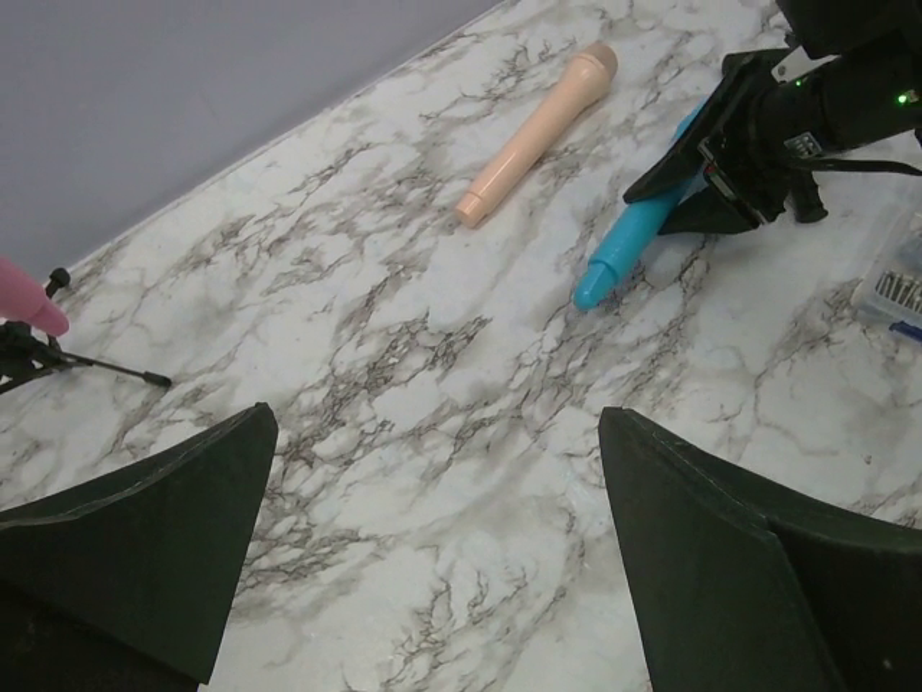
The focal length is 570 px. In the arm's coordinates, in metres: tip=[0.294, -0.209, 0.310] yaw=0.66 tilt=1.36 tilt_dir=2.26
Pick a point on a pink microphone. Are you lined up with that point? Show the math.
Pink microphone: pixel (23, 302)
Spot straight below the gripper: (510, 565)
Error right in the image ≈ -0.317 m
Error up in the image ≈ 0.155 m
Image right, in the arm's axes = (cos(yaw), sin(yaw)) = (cos(0.66), sin(0.66)) = (0.790, 0.613)
Image up, in the arm's axes = (-sin(yaw), cos(yaw)) = (-0.613, 0.790)
Move = error right × image right + error up × image up = -0.317 × (0.790, 0.613) + 0.155 × (-0.613, 0.790) = (-0.345, -0.072) m
Goal = tip + move = (0.294, -0.209) + (-0.345, -0.072) = (-0.051, -0.281) m
Distance to move = √((-0.345)² + (-0.072)²) = 0.352 m
Lined up (within 0.02 m)? 0.352 ≥ 0.02, so no
